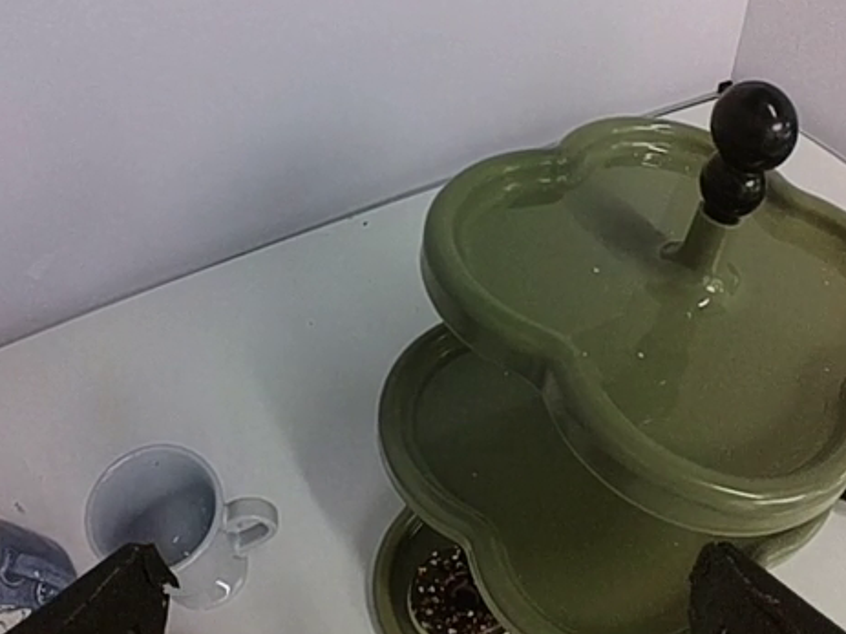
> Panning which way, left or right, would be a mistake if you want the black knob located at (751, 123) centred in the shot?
Left
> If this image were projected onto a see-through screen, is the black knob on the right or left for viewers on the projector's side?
Right
